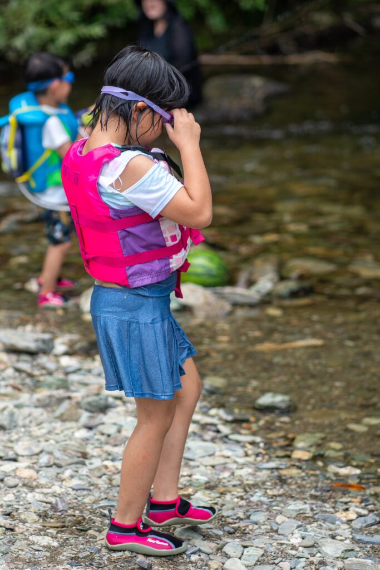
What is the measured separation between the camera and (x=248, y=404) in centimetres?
872

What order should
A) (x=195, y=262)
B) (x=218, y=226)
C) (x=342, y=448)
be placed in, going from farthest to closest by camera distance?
(x=218, y=226) → (x=195, y=262) → (x=342, y=448)

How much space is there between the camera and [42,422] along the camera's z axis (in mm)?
7871

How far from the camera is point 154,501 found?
19.8 feet

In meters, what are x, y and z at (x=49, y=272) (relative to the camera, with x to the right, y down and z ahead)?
(-1.04, -0.09, 11.52)

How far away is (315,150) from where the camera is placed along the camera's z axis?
73.5ft

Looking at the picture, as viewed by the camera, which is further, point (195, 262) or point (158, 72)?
point (195, 262)

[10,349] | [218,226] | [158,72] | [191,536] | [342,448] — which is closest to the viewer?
[158,72]

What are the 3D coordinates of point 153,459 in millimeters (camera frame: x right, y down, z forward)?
(-132, 628, 5617)

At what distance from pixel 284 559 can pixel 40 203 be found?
5642mm

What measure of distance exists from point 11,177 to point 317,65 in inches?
432

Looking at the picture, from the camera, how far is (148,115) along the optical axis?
17.3ft

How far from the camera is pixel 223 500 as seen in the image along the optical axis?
6766mm

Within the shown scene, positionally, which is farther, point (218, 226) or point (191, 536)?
point (218, 226)

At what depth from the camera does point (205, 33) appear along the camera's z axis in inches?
1227

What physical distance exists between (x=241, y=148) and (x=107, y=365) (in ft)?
57.5

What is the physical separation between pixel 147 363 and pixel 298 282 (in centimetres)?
698

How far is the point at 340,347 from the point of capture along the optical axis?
10.2m

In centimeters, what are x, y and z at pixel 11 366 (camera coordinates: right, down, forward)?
(-105, 48, 916)

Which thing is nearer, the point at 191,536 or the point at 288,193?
the point at 191,536

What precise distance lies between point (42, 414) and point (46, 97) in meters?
3.57

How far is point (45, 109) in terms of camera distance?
10.8 metres

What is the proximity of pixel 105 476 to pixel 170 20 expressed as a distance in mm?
7956
